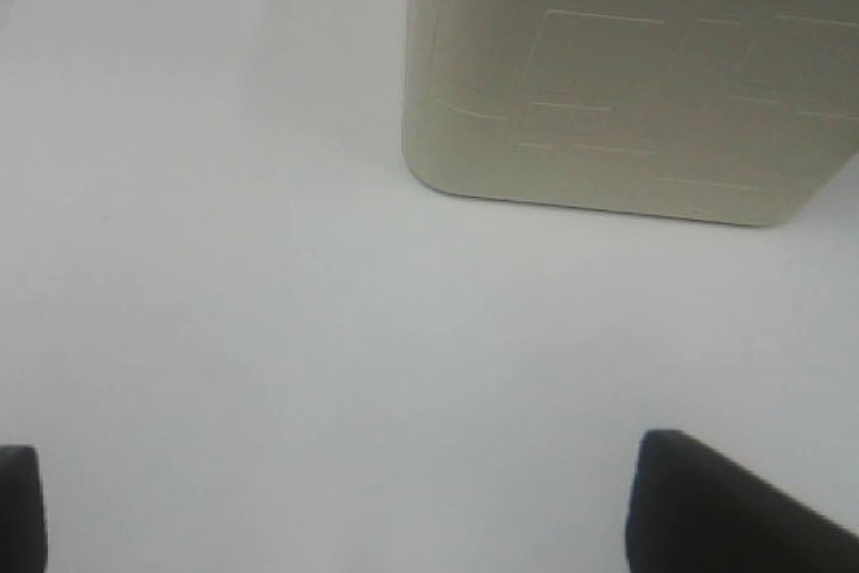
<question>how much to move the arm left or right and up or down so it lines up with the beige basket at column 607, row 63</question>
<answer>right: 117 mm, up: 36 mm</answer>
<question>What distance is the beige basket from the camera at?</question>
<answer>336 mm</answer>
